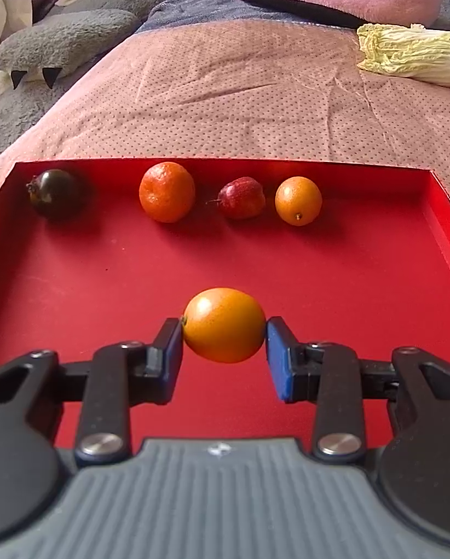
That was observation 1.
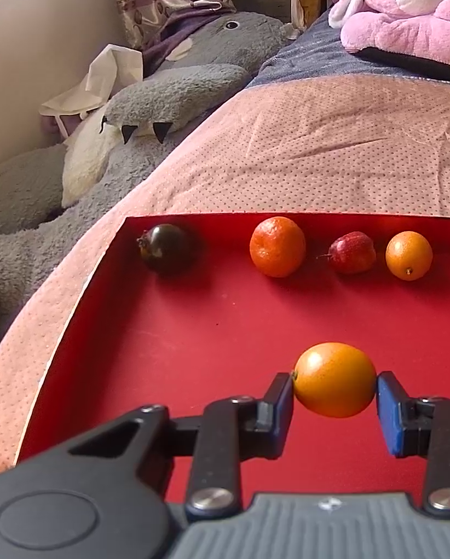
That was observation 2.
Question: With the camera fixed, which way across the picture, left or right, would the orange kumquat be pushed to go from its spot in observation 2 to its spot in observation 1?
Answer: Left.

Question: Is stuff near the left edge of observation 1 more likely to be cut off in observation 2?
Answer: No.

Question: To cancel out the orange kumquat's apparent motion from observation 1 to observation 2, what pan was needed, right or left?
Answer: Right.

